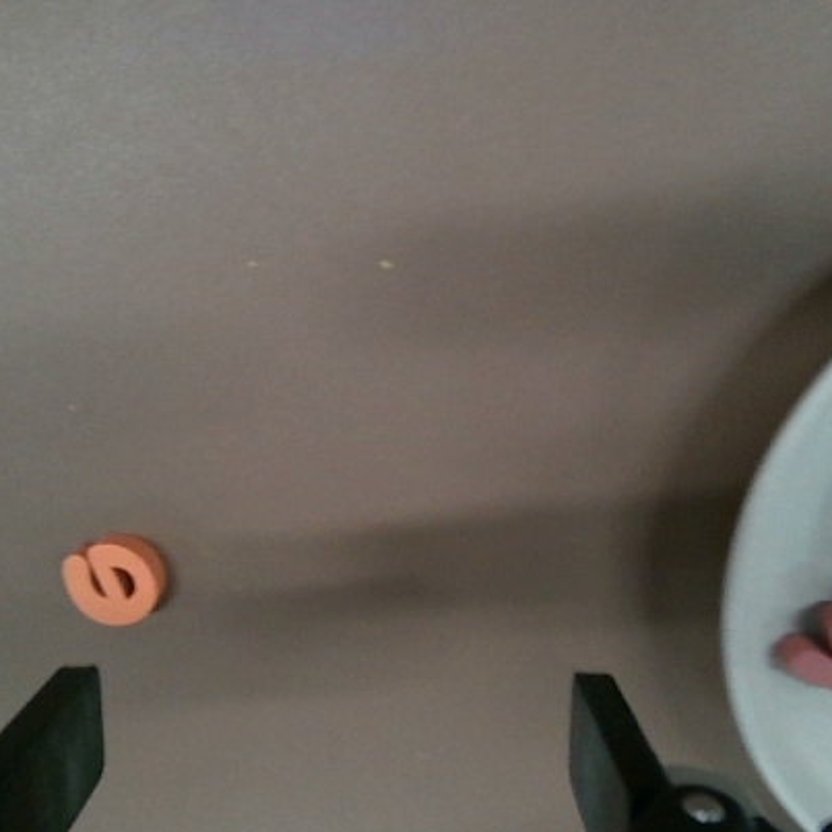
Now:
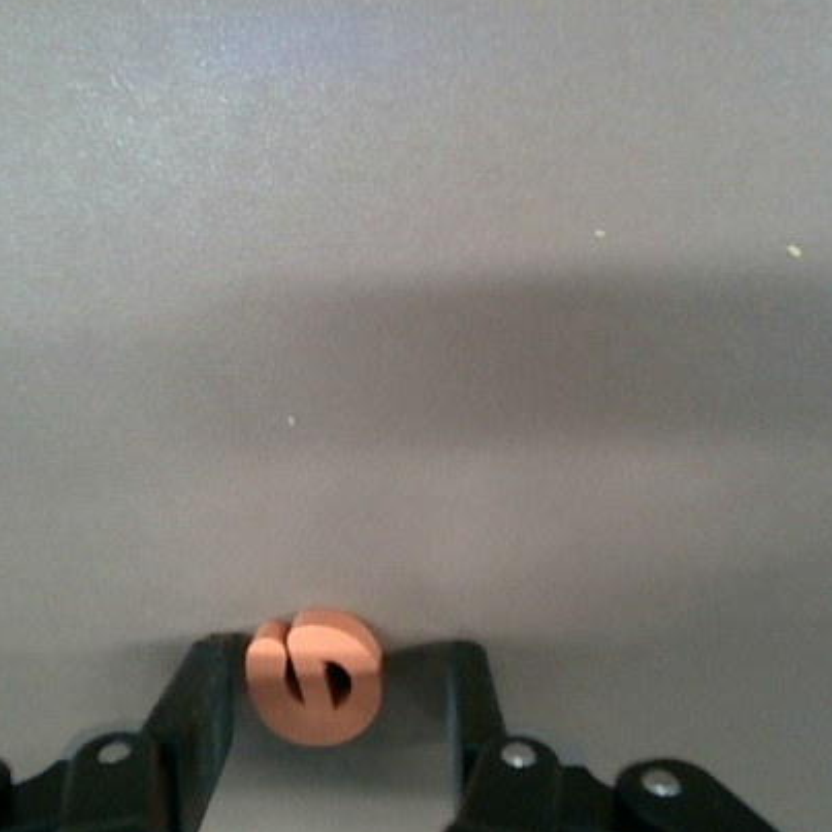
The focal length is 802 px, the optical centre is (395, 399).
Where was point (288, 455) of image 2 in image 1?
[71, 430]
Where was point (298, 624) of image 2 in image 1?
[94, 544]
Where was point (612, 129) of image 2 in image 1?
[245, 189]
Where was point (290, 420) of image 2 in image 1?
[68, 406]
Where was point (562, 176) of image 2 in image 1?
[218, 224]
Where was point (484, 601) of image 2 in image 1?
[220, 519]
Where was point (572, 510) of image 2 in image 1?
[268, 452]
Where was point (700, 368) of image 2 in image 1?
[336, 347]
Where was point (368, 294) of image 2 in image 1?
[104, 316]
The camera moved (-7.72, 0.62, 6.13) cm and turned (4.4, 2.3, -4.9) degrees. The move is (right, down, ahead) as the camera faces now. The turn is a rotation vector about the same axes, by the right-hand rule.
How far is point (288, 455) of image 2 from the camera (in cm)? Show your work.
Same point in image 1: (71, 430)
Lens distortion: small
With the camera's turn undone = (71, 430) rotated by (-4.4, -2.3, 4.9) degrees = (27, 463)
Disparity in x = 27 - 288 = -261 px
Pixels from centre = 27 - 395 = -368 px
Depth = (focal length * move right - pixels from centre * move ahead) / disparity = (802 * (-7.72) - (-368) * 6.13) / (-261) = (-6191.44 - (-2255.84)) / (-261) = -3935.6 / (-261) = 15.1 cm
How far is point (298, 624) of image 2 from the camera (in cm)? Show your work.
Same point in image 1: (94, 544)
Lens distortion: small
With the camera's turn undone = (94, 544) rotated by (-4.4, -2.3, 4.9) degrees = (37, 583)
Disparity in x = 37 - 298 = -261 px
Pixels from centre = 37 - 395 = -358 px
Depth = (focal length * move right - pixels from centre * move ahead) / disparity = (802 * (-7.72) - (-358) * 6.13) / (-261) = (-6191.44 - (-2194.54)) / (-261) = -3996.9 / (-261) = 15.3 cm
